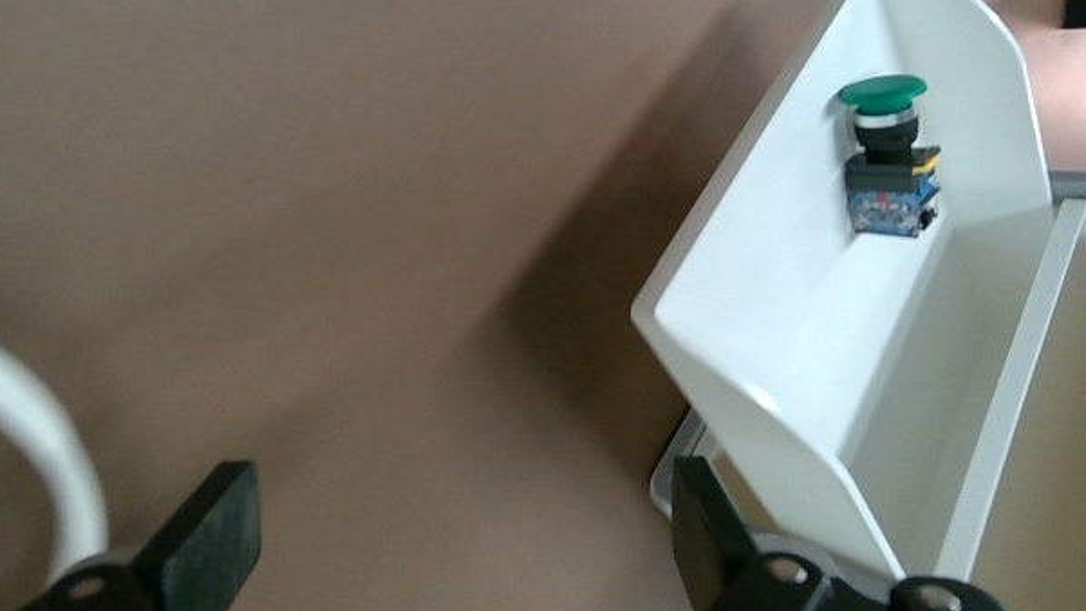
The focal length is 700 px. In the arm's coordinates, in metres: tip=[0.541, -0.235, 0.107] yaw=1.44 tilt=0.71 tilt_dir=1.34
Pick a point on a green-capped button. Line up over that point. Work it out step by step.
Green-capped button: at (879, 96)
Spot straight below the gripper: (272, 345)
Error right in the image ~ 0.259 m
Error up in the image ~ 0.085 m
Image right, in the arm's axes = (cos(yaw), sin(yaw)) = (cos(1.44), sin(1.44)) = (0.130, 0.991)
Image up, in the arm's axes = (-sin(yaw), cos(yaw)) = (-0.991, 0.130)
Move = error right * image right + error up * image up = 0.259 * (0.130, 0.991) + 0.085 * (-0.991, 0.130) = (-0.051, 0.268) m
Goal = tip + move = (0.541, -0.235) + (-0.051, 0.268) = (0.490, 0.033) m
Length of the move = sqrt((-0.051)**2 + 0.268**2) = 0.273 m
Lined up before moving (within 0.02 m)? 0.273 >= 0.02, so no
